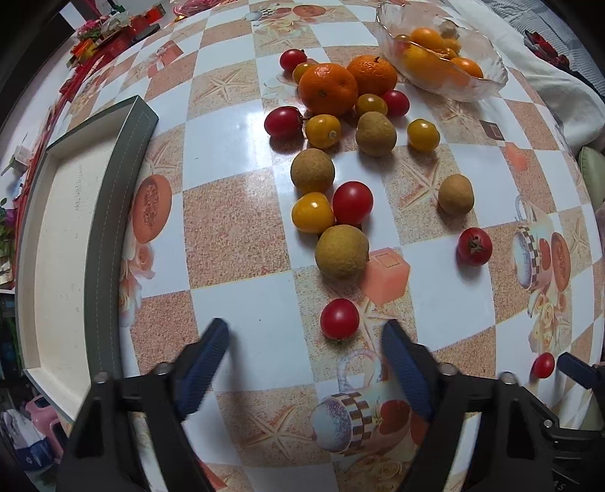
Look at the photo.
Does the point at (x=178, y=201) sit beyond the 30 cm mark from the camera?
no
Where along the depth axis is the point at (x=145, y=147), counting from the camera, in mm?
145
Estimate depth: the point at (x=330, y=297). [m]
0.125
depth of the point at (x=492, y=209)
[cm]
12.5
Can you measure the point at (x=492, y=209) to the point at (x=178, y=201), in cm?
22.0
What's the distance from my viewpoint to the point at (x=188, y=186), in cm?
13.9
